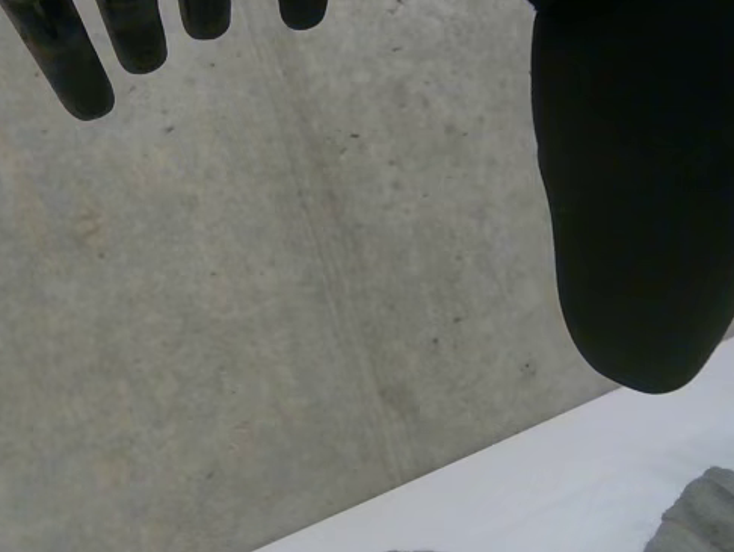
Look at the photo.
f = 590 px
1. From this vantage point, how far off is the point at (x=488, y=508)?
That's 64.0cm.
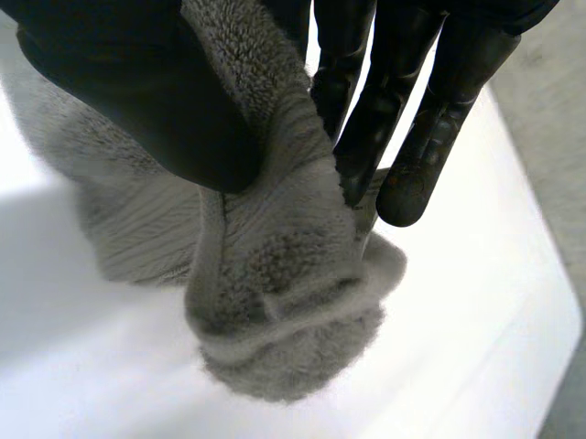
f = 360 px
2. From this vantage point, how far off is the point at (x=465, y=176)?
That's 47.5cm.
